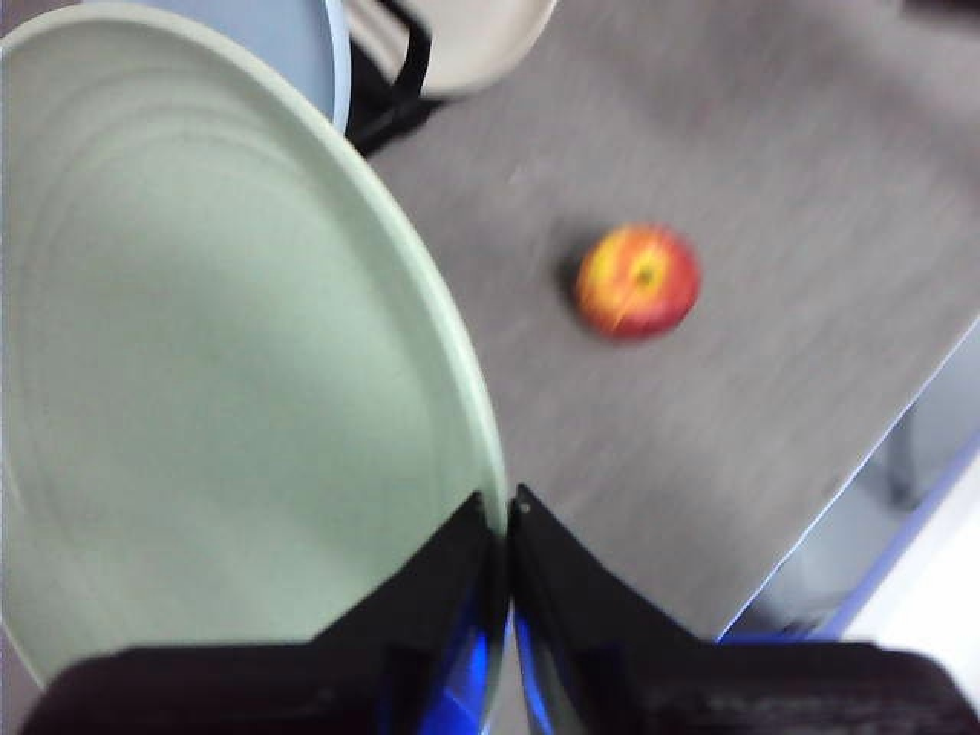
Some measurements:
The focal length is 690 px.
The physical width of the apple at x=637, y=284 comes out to 7.2 cm.
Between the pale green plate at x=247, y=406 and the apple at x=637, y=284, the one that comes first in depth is the pale green plate.
